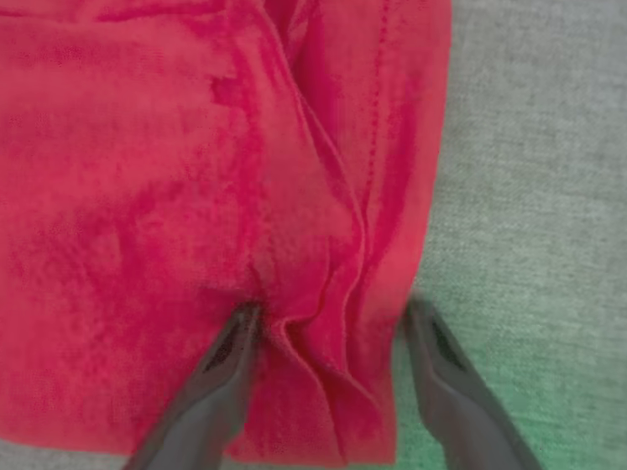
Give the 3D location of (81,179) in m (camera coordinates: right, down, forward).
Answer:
(-0.056, -0.014, 0.101)

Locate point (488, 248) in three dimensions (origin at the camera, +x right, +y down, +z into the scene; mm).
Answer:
(42, 3, 97)

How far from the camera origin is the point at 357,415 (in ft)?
0.306

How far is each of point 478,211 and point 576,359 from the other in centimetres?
4.1

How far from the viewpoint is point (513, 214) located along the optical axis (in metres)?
0.098

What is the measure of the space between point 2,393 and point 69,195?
52mm

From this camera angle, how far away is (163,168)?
0.100 metres

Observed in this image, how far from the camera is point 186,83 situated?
0.328 ft

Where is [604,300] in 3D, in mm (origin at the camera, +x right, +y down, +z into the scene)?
(68, 16, 94)

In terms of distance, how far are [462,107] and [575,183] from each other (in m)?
0.033

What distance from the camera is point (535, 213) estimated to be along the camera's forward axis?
98 millimetres

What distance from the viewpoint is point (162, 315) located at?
0.099m

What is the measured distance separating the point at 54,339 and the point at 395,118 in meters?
0.098

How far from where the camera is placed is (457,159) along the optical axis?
3.99 inches

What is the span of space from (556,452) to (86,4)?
157 mm

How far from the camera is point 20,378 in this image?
0.100m

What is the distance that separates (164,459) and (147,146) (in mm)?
69

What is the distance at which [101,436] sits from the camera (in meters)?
0.098
